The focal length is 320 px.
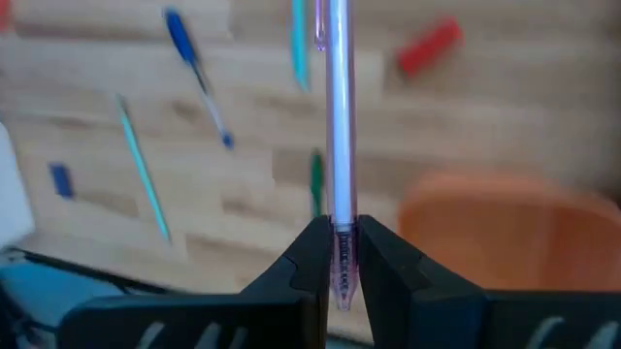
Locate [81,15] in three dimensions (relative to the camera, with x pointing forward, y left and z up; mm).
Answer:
(332, 250, 170)

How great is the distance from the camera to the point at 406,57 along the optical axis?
0.845 feet

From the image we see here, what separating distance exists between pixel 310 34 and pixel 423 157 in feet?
0.486

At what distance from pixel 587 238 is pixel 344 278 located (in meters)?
0.229

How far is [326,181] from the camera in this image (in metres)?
0.319

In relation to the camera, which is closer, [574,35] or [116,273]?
[574,35]

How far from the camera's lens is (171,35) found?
303mm

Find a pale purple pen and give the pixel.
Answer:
(339, 116)

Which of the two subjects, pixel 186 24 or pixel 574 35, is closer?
pixel 574 35

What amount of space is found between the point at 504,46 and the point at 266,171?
0.781 ft

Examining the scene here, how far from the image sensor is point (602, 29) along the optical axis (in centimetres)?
21.9

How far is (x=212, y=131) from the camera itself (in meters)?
0.335

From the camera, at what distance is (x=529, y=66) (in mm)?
238

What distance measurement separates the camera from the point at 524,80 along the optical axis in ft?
0.794

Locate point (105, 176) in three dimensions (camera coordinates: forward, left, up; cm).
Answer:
(40.1, 27.2, -0.3)

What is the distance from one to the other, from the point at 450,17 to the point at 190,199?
0.324 m

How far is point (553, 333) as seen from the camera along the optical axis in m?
0.035

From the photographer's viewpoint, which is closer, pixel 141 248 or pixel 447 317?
pixel 447 317
